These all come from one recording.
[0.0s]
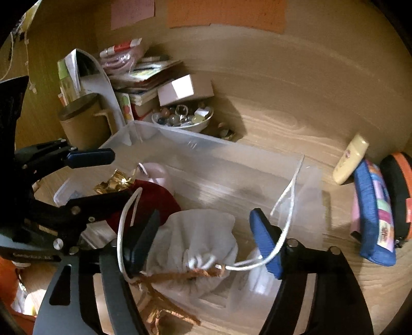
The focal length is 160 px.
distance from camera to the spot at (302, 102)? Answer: 210 millimetres
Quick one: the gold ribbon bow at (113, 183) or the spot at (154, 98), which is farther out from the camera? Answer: the spot at (154, 98)
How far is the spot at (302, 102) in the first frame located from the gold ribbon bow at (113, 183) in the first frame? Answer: 291 millimetres
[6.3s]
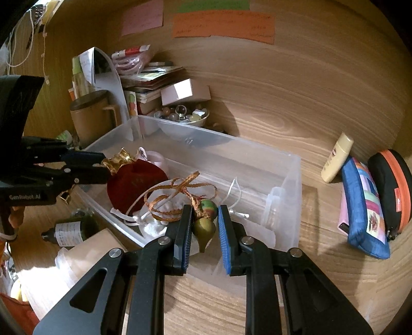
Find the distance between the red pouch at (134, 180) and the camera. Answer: 168 millimetres
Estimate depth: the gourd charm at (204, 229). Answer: 104 millimetres
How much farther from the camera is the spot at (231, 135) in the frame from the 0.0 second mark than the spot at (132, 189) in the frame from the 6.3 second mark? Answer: 129 millimetres
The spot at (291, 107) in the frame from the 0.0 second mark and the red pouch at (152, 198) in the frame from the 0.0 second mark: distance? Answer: 253 millimetres
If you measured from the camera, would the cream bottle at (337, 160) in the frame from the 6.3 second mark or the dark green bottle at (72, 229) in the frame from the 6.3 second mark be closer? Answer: the dark green bottle
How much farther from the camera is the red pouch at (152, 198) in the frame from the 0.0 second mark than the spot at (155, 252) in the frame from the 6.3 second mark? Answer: 89 millimetres
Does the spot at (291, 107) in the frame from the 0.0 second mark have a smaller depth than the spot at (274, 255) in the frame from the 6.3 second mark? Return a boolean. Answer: false
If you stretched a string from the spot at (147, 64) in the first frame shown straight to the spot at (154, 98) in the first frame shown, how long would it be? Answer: 65 millimetres
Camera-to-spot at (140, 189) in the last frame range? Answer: 174 millimetres
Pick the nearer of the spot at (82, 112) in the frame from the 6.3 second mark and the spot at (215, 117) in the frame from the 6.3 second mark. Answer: the spot at (82, 112) in the frame from the 6.3 second mark
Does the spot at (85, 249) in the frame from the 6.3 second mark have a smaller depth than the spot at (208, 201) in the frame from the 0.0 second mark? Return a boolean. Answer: true
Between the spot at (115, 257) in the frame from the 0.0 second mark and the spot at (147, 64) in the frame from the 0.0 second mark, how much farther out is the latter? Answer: 153 millimetres
